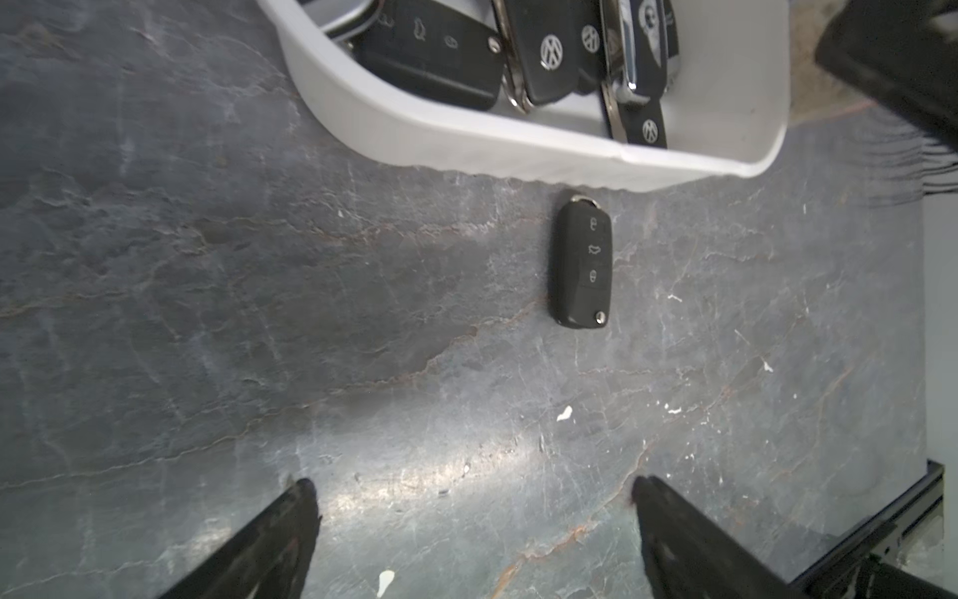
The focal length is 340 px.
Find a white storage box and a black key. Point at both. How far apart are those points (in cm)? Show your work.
White storage box: pixel (726, 98), depth ≈ 19.6 cm
Black key: pixel (580, 277), depth ≈ 17.7 cm
Gap in the image plane ≈ 13.6 cm
Depth gap = 19.6 - 17.7 = 1.9 cm
Distance = sqrt(gap in the image plane^2 + depth gap^2) = sqrt(13.6^2 + 1.9^2) = 13.7 cm
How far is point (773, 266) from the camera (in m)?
0.293
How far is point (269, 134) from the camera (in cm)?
13.1
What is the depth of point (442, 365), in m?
0.162
